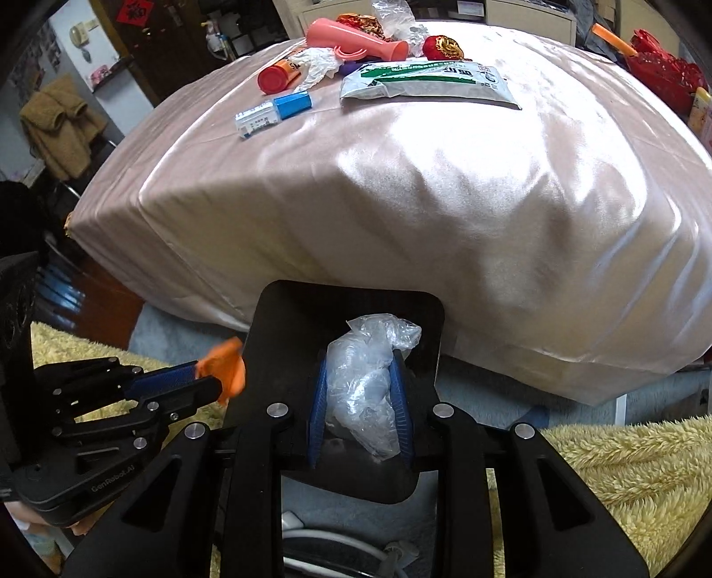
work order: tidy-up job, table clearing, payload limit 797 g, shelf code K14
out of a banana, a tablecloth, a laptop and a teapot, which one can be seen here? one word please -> tablecloth
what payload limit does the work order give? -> 797 g
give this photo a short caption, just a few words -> gripper holding plastic over a black bin
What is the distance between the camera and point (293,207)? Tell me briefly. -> About 14.7 cm.
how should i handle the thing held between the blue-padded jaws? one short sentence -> keep a light, steady grip so the thin plastic doesn't tear or slip.
